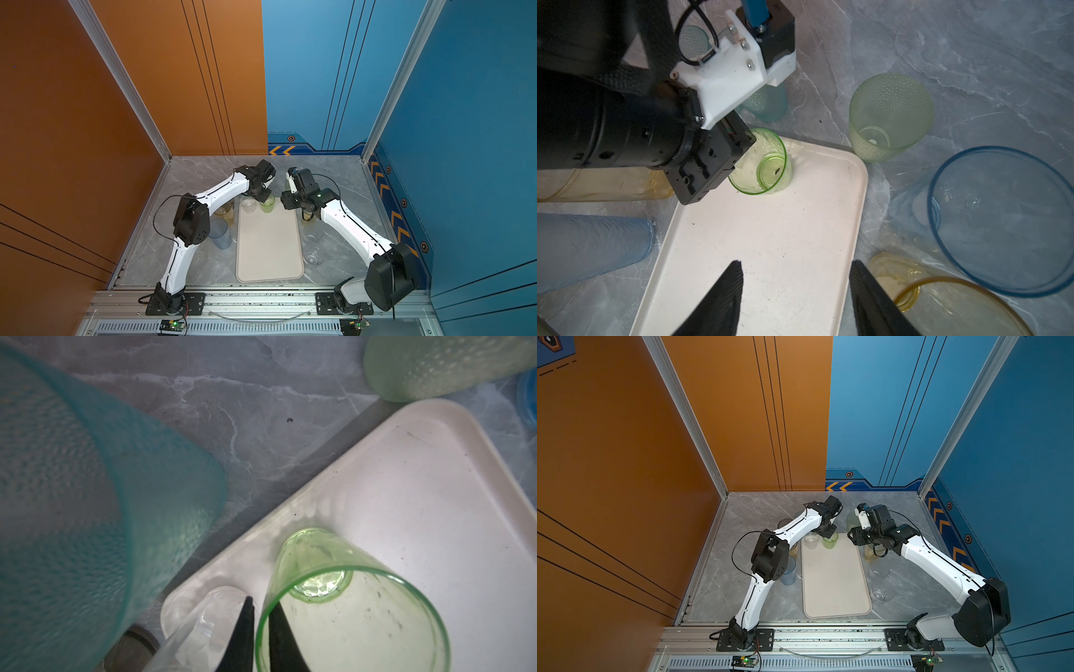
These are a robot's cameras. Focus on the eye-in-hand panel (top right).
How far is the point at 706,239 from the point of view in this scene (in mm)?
286

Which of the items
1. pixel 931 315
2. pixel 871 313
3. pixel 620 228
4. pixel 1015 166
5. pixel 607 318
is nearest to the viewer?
pixel 871 313

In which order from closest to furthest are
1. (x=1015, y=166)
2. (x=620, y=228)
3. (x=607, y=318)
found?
(x=1015, y=166) < (x=620, y=228) < (x=607, y=318)

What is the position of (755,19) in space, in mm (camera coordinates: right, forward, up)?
(-28, 123, 87)

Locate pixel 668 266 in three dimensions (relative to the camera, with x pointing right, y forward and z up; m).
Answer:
(-0.198, 0.287, -0.149)

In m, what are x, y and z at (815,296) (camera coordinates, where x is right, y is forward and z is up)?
(0.022, 0.243, -0.163)

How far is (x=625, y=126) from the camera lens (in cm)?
9.8

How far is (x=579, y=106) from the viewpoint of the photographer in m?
0.082

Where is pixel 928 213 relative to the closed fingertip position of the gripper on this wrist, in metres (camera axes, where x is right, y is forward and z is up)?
(0.085, 0.027, 0.020)

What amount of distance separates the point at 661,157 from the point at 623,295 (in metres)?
0.317

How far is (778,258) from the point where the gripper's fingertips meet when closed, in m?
0.186

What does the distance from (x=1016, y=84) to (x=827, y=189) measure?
296 mm

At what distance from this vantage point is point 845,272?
0.242 meters

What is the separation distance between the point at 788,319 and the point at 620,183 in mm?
262

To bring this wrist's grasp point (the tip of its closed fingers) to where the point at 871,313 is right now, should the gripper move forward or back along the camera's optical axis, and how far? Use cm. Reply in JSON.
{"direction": "back", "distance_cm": 2.5}

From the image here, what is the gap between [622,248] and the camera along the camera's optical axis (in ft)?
0.836

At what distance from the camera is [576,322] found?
0.970ft

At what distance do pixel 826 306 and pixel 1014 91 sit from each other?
37.3 centimetres

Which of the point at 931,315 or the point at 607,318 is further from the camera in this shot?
the point at 607,318

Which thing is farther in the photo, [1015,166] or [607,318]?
[607,318]

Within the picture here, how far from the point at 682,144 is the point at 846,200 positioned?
0.206 metres

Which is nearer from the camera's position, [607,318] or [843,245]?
[843,245]

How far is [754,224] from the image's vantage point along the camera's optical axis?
0.916 feet

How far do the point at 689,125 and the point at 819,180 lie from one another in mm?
187

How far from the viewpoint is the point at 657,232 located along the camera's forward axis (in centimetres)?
30.7

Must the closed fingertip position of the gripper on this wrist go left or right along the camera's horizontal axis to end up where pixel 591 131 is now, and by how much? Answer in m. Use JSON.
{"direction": "left", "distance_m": 0.095}

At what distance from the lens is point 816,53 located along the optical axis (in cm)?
33.2
